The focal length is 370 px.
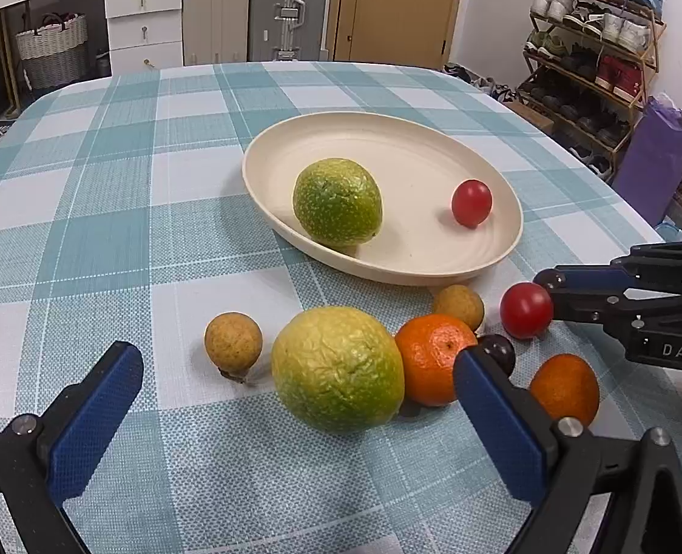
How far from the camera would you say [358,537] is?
0.419ft

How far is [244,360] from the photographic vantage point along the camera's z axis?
0.164m

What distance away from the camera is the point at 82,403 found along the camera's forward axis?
0.066 m

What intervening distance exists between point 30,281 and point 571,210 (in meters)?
0.480

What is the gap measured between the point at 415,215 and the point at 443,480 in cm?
18.9

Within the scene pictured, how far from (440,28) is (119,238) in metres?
2.795

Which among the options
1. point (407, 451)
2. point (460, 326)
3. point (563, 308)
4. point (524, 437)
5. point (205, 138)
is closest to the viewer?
point (524, 437)

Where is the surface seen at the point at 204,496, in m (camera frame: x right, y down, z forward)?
(-0.052, 0.093, 0.128)

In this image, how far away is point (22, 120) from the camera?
1.013 ft

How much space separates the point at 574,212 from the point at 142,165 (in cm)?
43.0

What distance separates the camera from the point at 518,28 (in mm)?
1798

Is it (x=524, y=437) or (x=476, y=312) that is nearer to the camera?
(x=524, y=437)

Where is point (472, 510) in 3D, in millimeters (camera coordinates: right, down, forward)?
(64, 109, 141)

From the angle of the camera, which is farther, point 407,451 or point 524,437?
point 407,451

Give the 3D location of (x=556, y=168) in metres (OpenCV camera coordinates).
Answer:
(0.288, -0.132, 0.417)

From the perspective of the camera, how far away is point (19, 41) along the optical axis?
1027 millimetres

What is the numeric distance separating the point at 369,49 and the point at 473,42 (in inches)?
31.58

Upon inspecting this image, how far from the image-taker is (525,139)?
0.460 meters

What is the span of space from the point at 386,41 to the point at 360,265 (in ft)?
8.352

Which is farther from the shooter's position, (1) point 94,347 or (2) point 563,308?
(2) point 563,308

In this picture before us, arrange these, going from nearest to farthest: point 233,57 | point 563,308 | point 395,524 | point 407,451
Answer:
point 395,524 → point 407,451 → point 563,308 → point 233,57

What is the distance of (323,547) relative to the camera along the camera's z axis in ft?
0.403

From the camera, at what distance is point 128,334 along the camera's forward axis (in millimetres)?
170
